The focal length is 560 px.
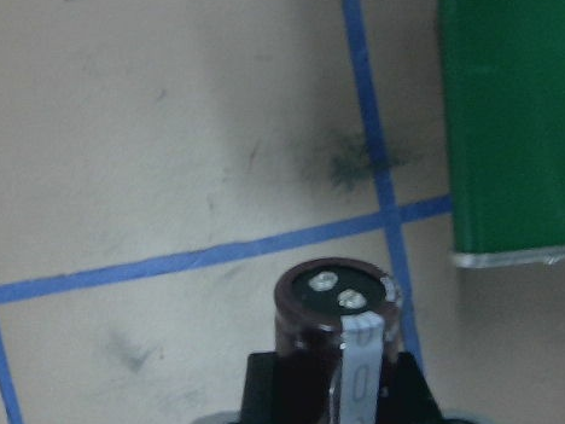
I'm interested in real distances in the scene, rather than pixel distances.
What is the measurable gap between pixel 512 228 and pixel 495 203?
1.4cm

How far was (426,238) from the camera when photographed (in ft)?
1.078

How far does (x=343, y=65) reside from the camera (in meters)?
0.313

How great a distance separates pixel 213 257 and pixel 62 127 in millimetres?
114

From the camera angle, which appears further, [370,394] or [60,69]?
[60,69]

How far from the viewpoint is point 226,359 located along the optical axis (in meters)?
0.341

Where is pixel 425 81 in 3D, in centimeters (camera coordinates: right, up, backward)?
(8.1, 7.4, -31.3)

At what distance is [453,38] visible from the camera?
24.8 cm

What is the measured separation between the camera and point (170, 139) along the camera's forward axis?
32.0 centimetres

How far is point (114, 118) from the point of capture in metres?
0.318

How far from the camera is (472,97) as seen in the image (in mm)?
248

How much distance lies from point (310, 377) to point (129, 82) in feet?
0.761

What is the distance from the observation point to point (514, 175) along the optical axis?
0.816 feet

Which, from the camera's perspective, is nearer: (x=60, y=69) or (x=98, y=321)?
(x=60, y=69)

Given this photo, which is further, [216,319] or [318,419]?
[216,319]

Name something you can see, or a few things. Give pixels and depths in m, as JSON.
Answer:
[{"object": "capacitor", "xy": [333, 367], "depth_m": 0.131}, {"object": "green conveyor belt", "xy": [548, 76], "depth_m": 0.242}]

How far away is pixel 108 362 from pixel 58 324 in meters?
0.037

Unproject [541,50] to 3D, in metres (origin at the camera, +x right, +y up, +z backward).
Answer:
(0.114, 0.071, -0.241)
